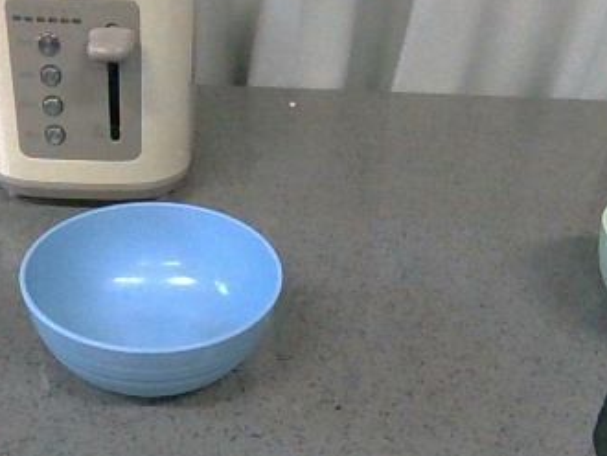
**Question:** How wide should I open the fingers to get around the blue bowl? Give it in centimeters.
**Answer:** 12.6

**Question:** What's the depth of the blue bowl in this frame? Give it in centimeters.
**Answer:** 43.4

